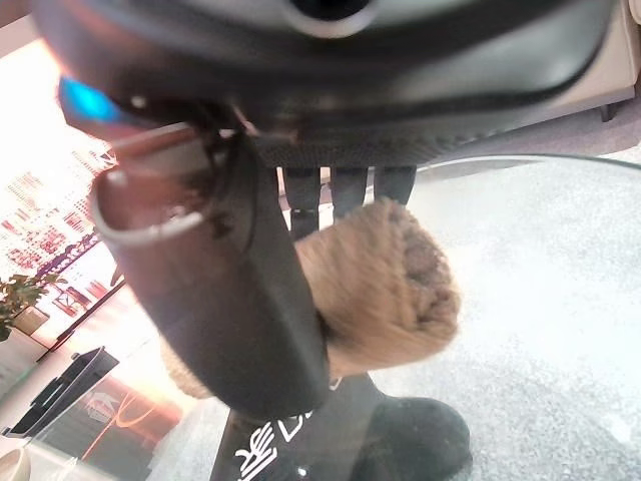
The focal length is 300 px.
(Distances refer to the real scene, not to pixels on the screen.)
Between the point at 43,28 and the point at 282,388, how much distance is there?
0.086m

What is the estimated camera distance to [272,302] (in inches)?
2.69

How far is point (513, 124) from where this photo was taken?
0.062m

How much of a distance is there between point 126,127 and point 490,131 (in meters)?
0.069

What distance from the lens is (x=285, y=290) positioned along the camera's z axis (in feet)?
0.237

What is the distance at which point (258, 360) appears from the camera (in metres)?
0.073

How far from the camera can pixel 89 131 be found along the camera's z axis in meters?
0.052

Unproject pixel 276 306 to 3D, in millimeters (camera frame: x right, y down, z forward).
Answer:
(-10, 13, 70)

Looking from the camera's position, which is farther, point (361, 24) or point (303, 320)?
point (303, 320)

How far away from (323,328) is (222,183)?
5.5cm

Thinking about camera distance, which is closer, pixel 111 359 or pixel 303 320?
pixel 303 320

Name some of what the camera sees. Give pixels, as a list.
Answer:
- cloth (375,287)

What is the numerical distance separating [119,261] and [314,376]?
0.190 feet

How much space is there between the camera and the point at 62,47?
1.68 inches

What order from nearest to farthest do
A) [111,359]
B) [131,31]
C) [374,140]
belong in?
1. [131,31]
2. [374,140]
3. [111,359]

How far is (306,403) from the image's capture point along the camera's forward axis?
87 mm

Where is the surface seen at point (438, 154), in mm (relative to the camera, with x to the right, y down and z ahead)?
(29, -23, 73)

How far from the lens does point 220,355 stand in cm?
7.0
